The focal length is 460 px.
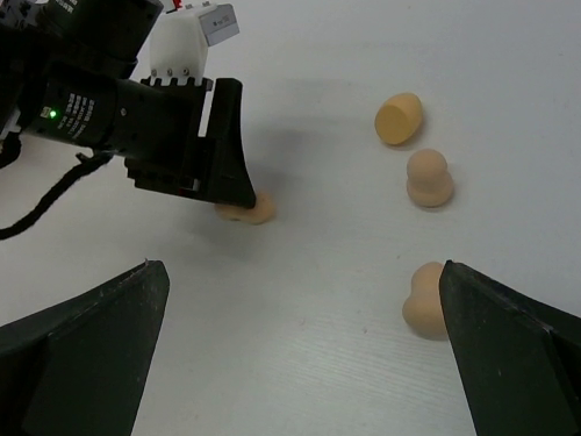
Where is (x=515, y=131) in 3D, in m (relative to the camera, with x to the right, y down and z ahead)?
(0.204, -0.078, 0.408)

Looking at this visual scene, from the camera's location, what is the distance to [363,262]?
0.392 metres

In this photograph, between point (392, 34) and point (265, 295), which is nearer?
point (265, 295)

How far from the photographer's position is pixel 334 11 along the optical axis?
0.559 m

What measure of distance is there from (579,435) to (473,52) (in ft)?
1.530

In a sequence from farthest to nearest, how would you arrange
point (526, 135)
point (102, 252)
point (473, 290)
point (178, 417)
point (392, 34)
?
point (392, 34) → point (102, 252) → point (526, 135) → point (178, 417) → point (473, 290)

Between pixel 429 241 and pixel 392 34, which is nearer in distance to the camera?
pixel 429 241

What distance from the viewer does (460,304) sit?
0.127 metres

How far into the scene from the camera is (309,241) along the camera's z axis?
417mm

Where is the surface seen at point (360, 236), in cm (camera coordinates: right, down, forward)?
(6.2, 1.6, 40.4)

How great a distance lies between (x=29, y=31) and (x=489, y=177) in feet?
1.170

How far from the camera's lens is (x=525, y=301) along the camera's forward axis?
0.103 meters

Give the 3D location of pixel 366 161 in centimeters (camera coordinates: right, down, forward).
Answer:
(7.4, -5.5, 44.0)

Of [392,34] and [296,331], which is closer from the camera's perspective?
[296,331]

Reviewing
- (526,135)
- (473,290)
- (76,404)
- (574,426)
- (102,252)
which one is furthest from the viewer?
(102,252)

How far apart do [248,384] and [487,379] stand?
0.952 ft

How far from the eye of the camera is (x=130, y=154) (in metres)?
0.329

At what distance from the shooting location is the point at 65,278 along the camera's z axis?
47.8 centimetres

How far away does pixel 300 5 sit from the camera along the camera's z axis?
0.582 meters

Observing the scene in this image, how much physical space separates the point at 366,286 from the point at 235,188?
13.6 centimetres

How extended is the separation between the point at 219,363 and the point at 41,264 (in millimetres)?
246

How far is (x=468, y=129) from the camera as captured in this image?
42.3 cm

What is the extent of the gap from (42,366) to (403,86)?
17.75 inches
